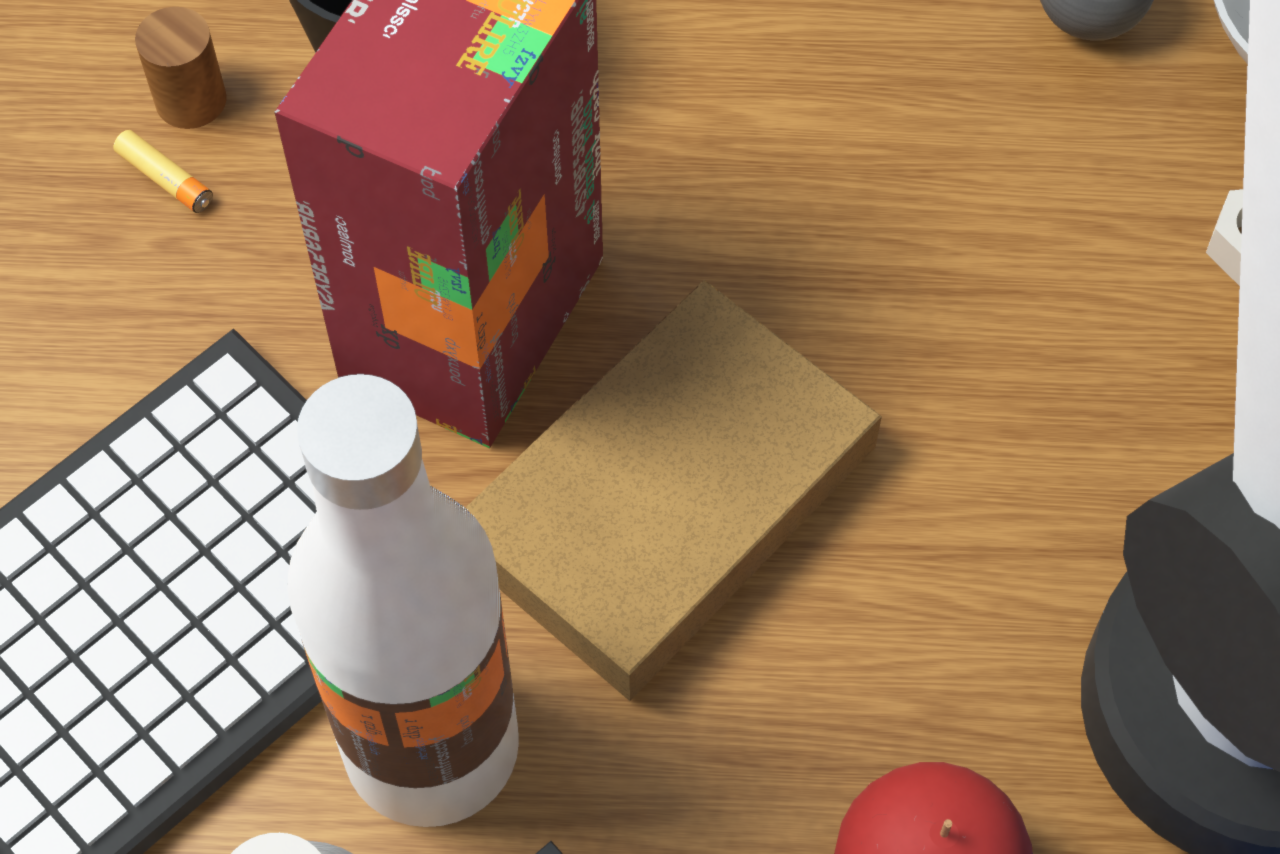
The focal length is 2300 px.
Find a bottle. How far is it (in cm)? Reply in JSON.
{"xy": [400, 613], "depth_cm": 63.0}
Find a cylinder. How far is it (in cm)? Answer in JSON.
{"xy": [181, 67], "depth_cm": 86.5}
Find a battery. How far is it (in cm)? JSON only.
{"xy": [163, 171], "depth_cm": 87.8}
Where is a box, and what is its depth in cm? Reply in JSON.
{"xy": [449, 193], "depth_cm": 68.8}
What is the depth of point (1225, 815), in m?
0.734
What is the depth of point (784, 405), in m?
0.813
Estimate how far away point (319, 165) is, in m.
0.712
